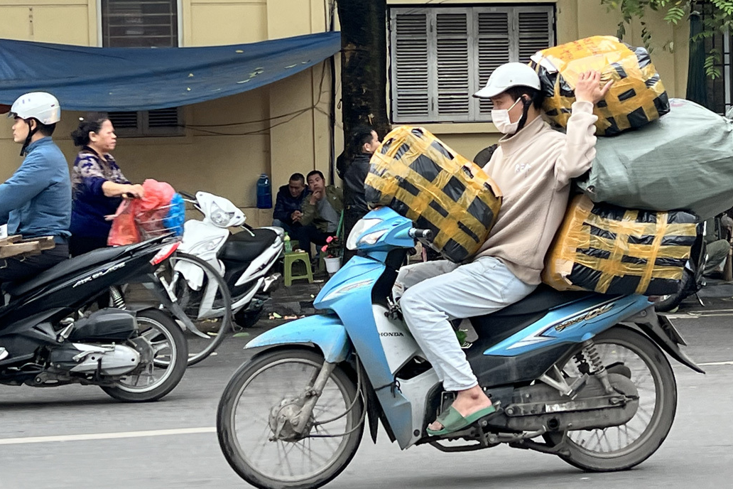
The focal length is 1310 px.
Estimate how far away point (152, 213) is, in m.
8.562
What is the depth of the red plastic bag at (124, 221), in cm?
862.5
